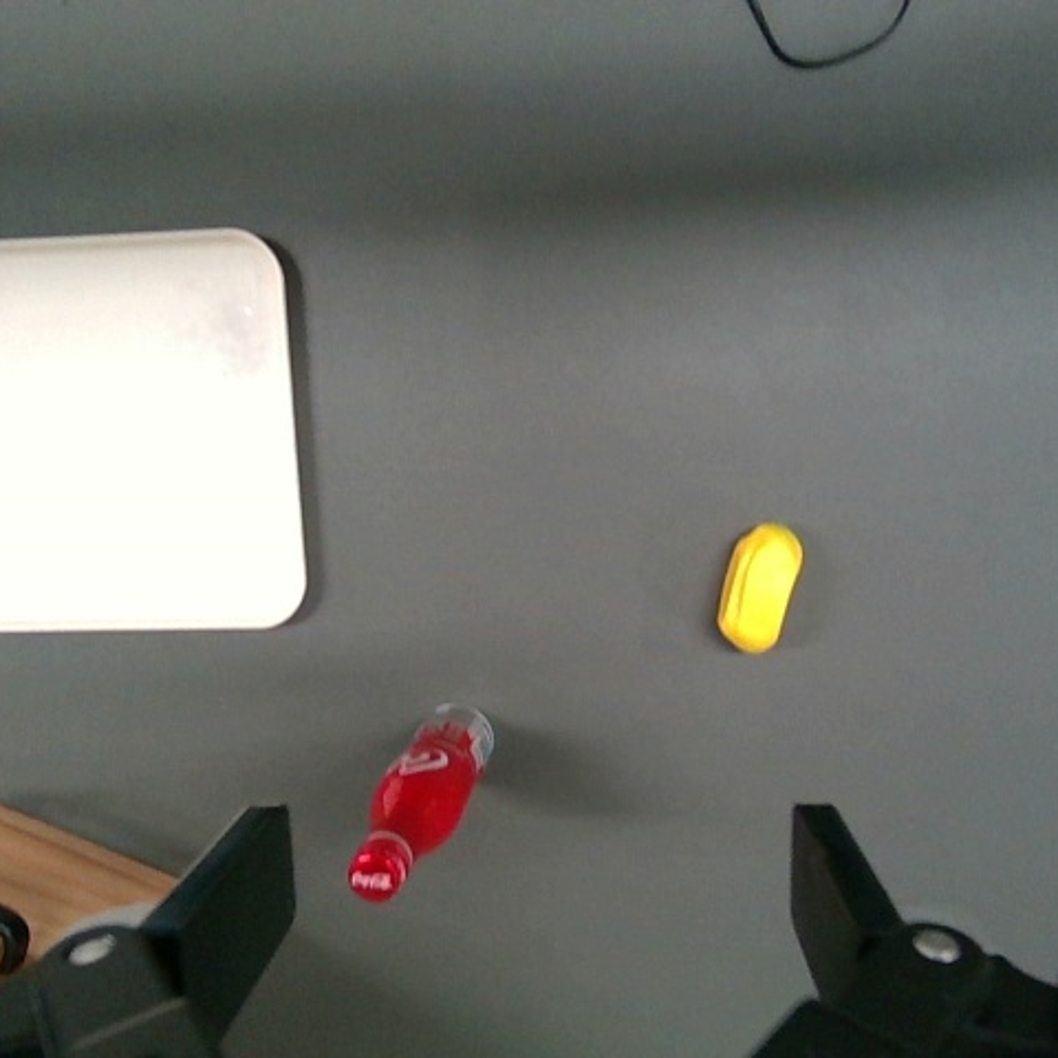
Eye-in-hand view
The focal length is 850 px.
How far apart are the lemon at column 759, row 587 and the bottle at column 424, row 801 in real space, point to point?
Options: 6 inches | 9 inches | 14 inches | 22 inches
9 inches
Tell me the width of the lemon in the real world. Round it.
2 inches
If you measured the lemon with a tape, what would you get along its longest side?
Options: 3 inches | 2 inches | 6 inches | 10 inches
3 inches
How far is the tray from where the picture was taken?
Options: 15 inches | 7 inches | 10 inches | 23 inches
23 inches
